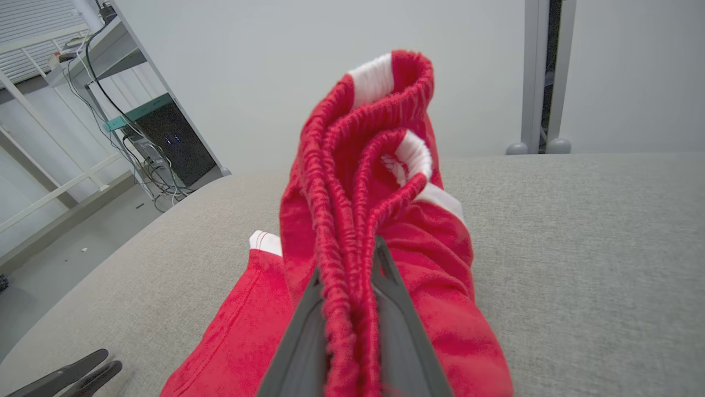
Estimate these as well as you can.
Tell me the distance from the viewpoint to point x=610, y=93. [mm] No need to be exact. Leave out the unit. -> 429
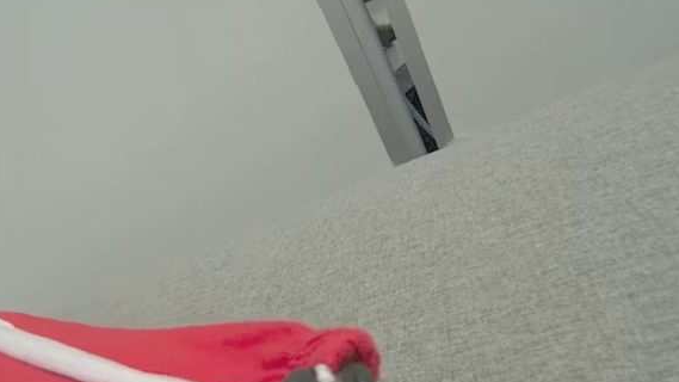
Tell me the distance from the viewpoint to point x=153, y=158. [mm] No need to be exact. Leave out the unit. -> 630
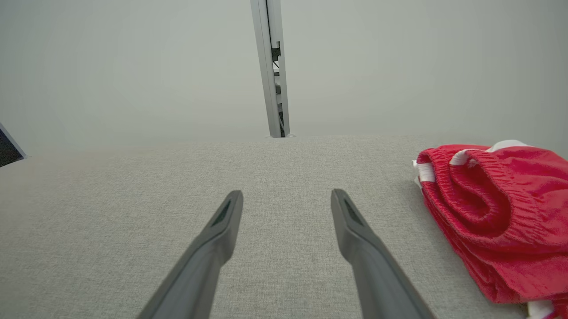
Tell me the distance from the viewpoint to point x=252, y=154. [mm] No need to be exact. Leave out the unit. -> 352
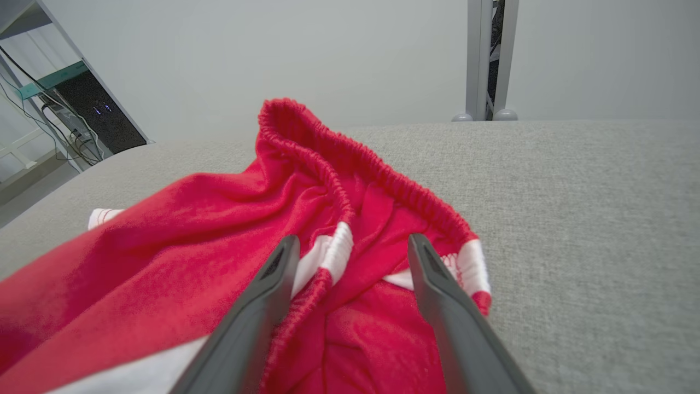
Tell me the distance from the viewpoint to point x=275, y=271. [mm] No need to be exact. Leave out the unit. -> 87
